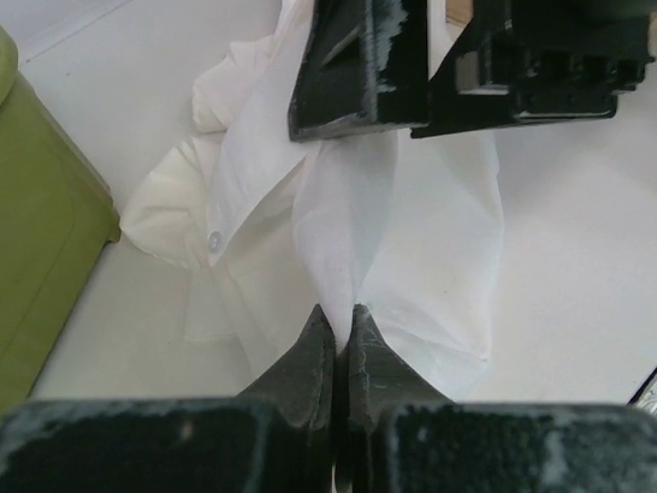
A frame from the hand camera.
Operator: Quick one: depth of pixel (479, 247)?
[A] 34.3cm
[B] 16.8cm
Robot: A
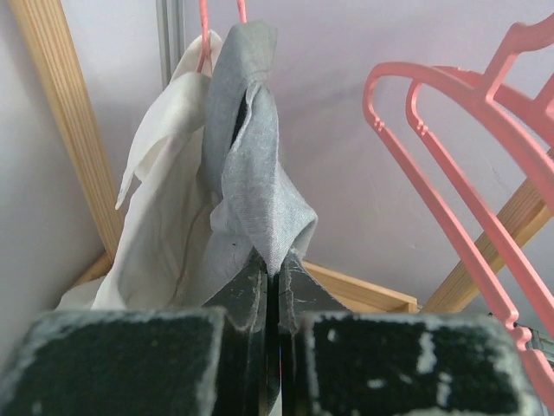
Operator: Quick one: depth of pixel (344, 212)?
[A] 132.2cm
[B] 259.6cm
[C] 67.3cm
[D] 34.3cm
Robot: C
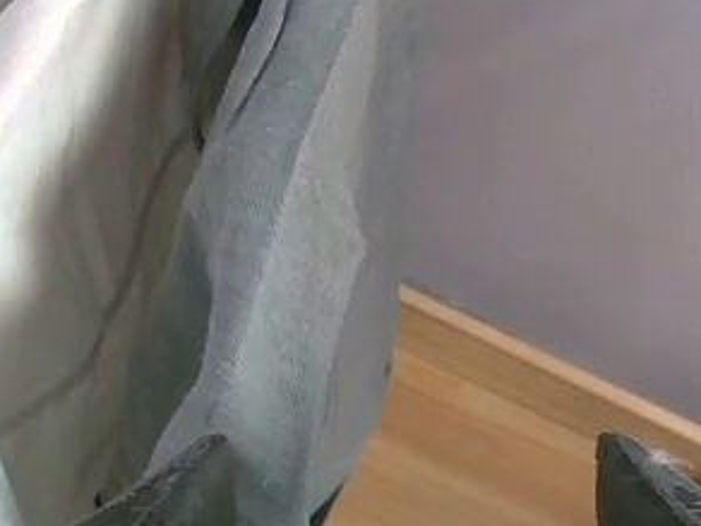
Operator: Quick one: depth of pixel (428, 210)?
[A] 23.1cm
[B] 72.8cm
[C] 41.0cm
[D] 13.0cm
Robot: B
